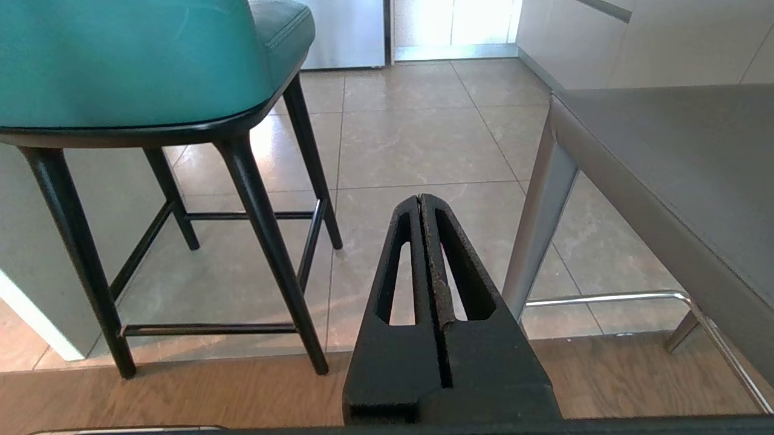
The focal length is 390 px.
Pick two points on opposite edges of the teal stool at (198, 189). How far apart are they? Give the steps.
Actual size ≈ 51.9 cm
Endpoints: (40, 189), (328, 189)
Size in the image = 328 − 40 = 288 px
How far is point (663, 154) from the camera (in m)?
0.343
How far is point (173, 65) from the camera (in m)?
0.400
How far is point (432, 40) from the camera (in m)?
2.223
